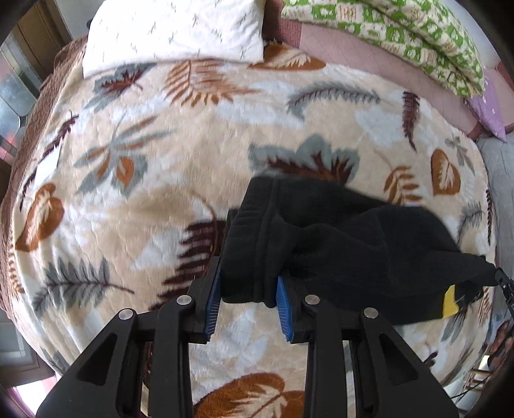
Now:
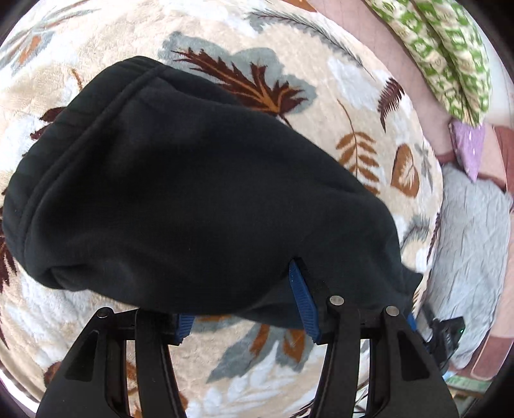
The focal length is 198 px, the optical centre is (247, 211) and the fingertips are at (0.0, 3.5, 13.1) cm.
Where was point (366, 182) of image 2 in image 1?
[411, 205]
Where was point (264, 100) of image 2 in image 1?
[329, 181]
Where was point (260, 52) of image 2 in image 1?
[311, 141]
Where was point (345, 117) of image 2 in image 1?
[383, 162]
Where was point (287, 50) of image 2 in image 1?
[326, 128]
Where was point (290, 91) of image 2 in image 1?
[342, 165]
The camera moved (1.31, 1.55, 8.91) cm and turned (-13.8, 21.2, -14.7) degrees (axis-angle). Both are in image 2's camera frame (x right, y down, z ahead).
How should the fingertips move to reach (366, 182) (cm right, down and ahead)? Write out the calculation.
In image 1: (411, 205)
Lens distortion: too large to triangulate
Estimated depth ~ 20.3 cm
Right of the camera ~ 14.1 cm
Down from the camera ~ -3.3 cm
Offset = (right, down, depth) - fingertips = (14.1, -3.3, 20.3) - (0.0, 3.5, 13.1) = (14.1, -6.8, 7.2) cm
If I closed now, would that point be between the fingertips? no
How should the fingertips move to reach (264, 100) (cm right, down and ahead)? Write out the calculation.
In image 1: (329, 181)
Lens distortion: too large to triangulate
Estimated depth ~ 14.5 cm
Right of the camera ~ 1.4 cm
Down from the camera ~ -9.1 cm
Offset = (right, down, depth) - fingertips = (1.4, -9.1, 14.5) - (0.0, 3.5, 13.1) = (1.4, -12.6, 1.4) cm
If I closed now, would that point be between the fingertips? no
